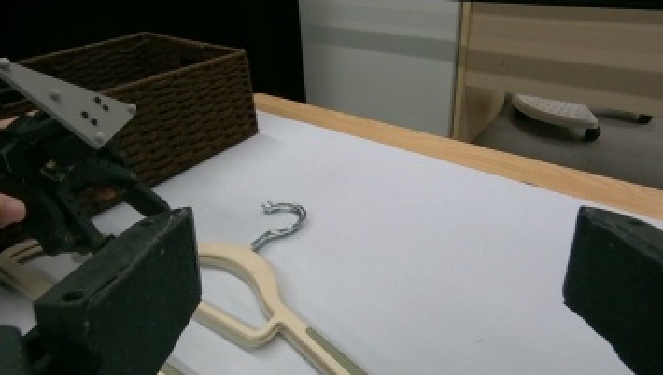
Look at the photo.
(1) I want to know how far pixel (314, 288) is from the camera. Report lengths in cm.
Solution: 33.8 cm
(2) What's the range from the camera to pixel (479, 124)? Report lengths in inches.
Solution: 70.1 in
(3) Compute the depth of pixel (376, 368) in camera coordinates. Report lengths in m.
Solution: 0.271 m
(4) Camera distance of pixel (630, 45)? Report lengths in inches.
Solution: 44.8 in
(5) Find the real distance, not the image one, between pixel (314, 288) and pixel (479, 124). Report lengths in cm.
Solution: 163.0 cm
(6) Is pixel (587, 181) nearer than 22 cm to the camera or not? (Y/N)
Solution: N
